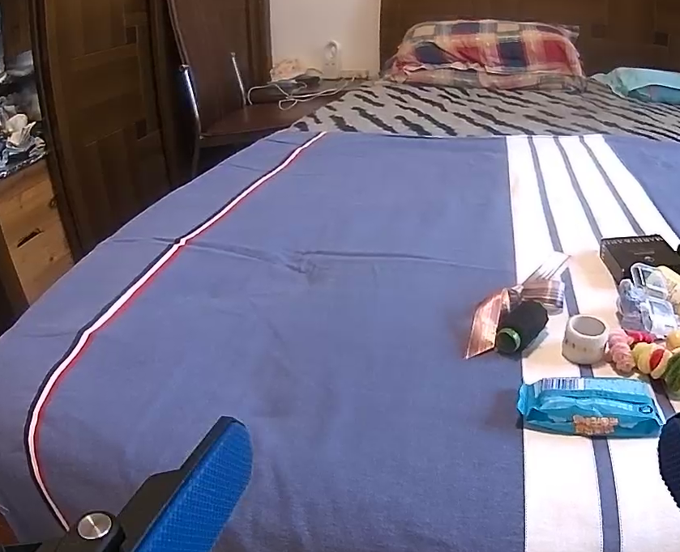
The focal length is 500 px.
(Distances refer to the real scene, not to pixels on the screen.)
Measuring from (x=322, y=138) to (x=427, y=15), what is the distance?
114.5 centimetres

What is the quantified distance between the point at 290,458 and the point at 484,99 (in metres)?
1.314

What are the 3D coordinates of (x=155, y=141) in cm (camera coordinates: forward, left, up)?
(157.9, 64.7, 44.5)

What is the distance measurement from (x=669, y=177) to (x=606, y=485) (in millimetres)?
625

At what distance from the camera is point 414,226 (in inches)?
22.75

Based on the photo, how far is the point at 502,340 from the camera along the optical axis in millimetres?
349

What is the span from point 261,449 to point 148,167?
1481mm

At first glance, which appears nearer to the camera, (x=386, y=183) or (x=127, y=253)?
(x=127, y=253)

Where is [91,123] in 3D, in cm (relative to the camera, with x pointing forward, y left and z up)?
(129.6, 75.7, 43.4)

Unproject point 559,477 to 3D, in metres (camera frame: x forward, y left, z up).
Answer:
(0.248, -0.121, -0.117)

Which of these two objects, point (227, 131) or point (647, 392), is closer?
point (647, 392)

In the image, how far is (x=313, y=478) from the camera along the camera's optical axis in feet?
0.931

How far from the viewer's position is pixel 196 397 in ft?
1.163

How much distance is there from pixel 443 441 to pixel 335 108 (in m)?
1.178

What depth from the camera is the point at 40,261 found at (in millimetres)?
1246

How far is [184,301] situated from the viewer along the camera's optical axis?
474mm

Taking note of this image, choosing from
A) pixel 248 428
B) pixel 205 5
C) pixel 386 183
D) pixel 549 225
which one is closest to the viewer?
pixel 248 428

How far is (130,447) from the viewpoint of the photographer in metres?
0.319

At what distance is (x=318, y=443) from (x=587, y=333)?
213 millimetres

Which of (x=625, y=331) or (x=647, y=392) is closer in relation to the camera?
(x=647, y=392)

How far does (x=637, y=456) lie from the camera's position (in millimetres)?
243

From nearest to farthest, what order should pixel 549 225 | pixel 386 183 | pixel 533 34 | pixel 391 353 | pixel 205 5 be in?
pixel 391 353 < pixel 549 225 < pixel 386 183 < pixel 533 34 < pixel 205 5

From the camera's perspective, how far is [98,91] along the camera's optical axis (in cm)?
129.7
